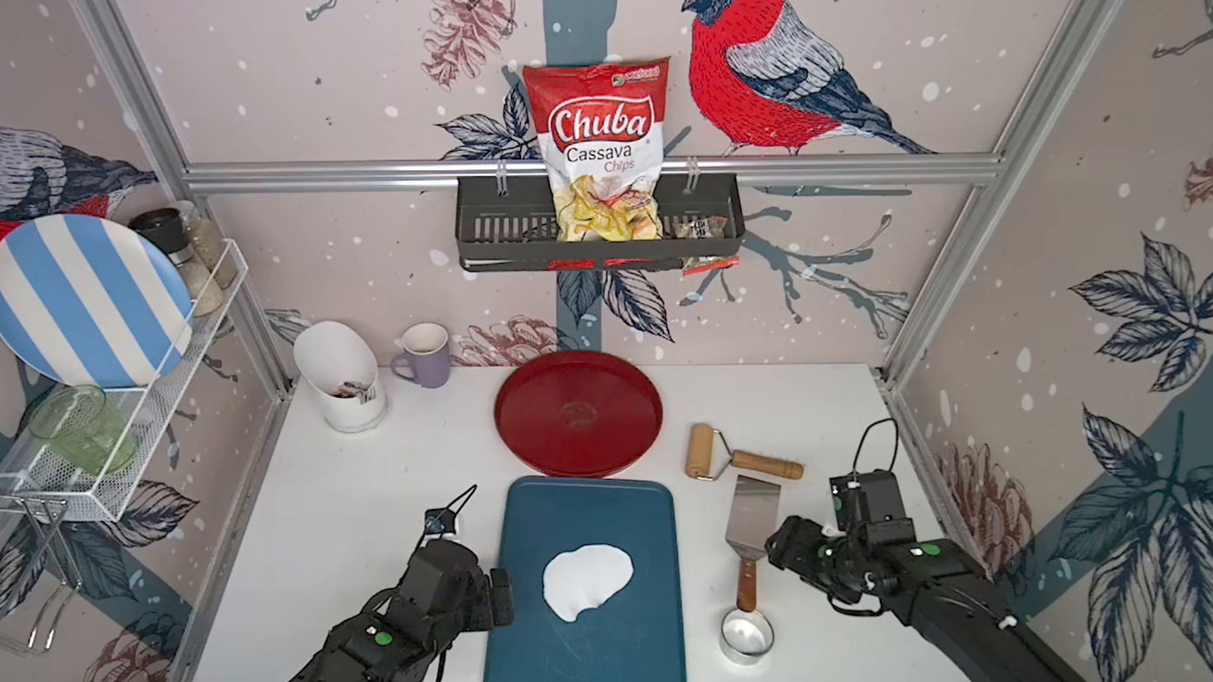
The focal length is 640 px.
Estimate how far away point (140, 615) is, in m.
0.882
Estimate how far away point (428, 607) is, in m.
0.630
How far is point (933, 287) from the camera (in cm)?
111.2
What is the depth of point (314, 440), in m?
1.154
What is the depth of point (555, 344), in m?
1.243
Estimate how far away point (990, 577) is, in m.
1.013
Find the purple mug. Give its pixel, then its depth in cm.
(424, 358), 116.4 cm
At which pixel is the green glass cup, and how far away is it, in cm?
(79, 421), 71.9 cm
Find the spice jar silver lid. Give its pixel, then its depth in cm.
(206, 244), 86.9 cm
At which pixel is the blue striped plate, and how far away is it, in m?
(87, 301), 0.741 m
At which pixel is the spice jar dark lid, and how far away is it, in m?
(169, 229), 0.802 m
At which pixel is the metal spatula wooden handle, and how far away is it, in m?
(745, 594), 0.857 m
